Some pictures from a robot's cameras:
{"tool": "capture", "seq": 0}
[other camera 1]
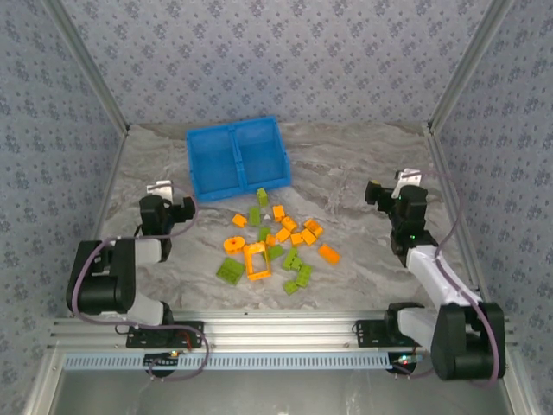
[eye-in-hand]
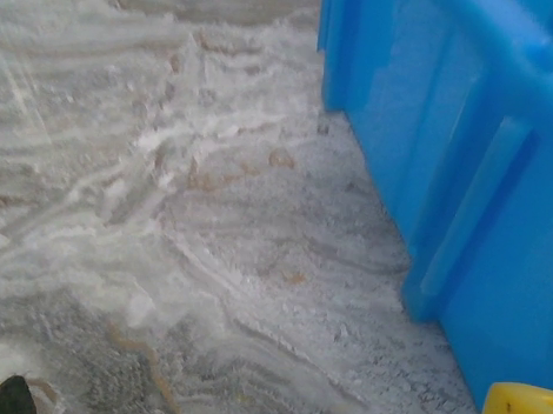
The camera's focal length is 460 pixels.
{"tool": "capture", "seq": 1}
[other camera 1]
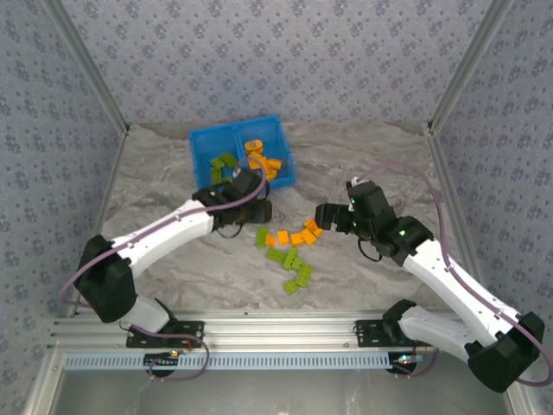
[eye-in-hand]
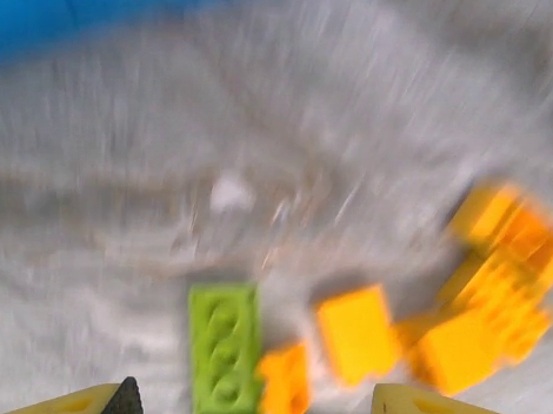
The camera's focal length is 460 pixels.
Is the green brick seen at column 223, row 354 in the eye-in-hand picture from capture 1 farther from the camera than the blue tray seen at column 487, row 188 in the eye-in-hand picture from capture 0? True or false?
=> true
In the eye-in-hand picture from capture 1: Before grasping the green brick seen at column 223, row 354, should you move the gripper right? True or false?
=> false
